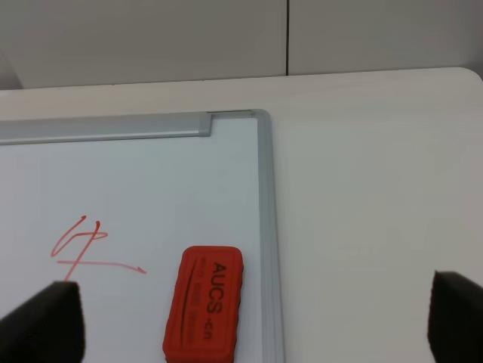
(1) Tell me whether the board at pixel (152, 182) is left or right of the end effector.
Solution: left
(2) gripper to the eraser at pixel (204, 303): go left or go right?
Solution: left
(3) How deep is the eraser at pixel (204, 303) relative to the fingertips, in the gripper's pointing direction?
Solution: about 21.8 cm
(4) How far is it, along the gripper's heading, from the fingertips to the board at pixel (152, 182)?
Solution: about 38.3 cm
